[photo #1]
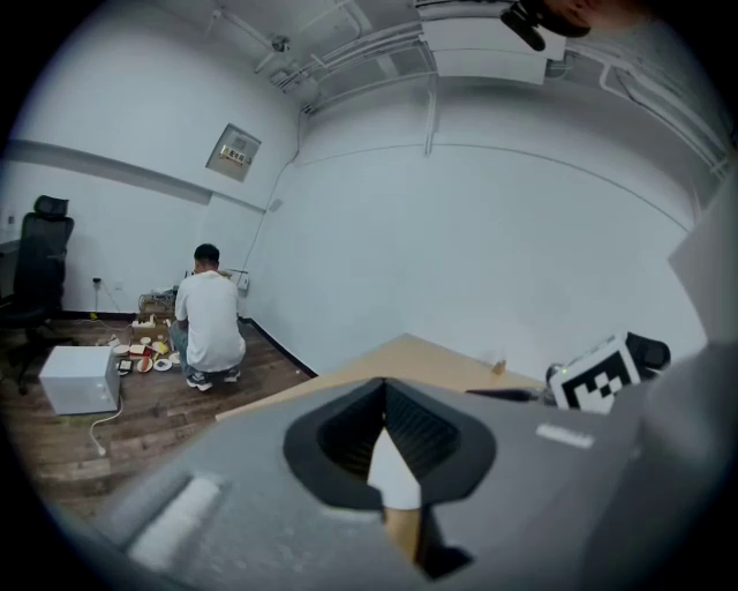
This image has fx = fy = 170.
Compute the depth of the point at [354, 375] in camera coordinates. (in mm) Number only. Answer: 456
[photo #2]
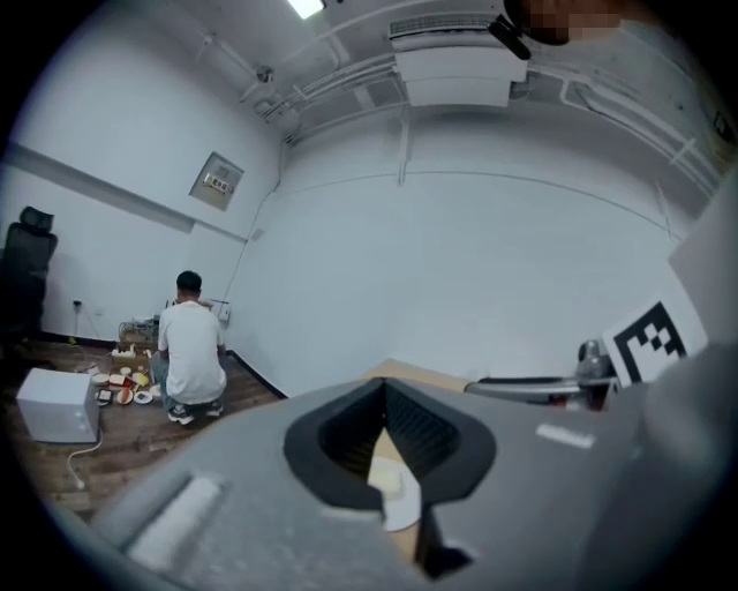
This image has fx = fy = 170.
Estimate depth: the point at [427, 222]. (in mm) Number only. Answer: 1037
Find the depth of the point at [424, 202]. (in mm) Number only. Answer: 1059
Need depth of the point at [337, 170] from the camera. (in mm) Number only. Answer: 1412
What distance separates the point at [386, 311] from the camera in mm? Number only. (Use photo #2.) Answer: 1055
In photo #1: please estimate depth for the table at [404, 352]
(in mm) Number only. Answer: 720
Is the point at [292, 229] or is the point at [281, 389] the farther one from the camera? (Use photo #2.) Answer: point at [292, 229]
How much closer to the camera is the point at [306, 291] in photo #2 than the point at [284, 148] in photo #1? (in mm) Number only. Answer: 205
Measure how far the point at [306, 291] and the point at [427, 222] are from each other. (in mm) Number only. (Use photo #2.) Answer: 1012
